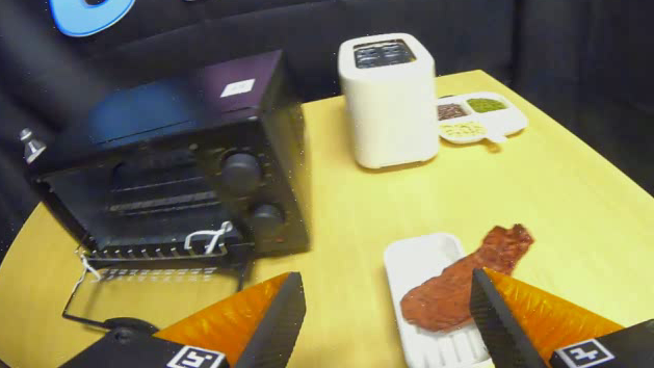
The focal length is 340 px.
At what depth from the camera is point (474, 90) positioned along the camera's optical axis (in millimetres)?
612

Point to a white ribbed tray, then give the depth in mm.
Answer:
[423,350], 232 mm

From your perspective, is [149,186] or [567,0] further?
[567,0]

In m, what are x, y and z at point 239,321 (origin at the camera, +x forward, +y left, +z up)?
(0.110, 0.033, -0.057)

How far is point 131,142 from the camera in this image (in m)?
0.27

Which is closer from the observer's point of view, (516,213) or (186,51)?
(516,213)

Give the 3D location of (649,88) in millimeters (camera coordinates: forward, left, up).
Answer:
(492, -740, 226)

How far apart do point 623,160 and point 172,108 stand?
3.325 ft

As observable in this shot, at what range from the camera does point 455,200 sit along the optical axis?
396 mm

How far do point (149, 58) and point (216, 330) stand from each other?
0.88m

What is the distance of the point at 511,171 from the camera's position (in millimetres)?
408

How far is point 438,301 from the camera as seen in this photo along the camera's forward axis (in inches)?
9.27

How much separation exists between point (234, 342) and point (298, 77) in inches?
33.12

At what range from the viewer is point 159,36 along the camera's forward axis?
28.25 inches

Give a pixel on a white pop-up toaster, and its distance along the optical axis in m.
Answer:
(387, 101), 0.405 m

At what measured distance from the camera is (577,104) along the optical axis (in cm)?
78.0

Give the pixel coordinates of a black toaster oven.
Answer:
(179, 163)

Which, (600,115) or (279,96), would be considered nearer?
(279,96)

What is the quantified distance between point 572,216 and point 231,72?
0.46 m

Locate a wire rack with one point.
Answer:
(153, 252)

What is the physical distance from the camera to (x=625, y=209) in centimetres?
28.9
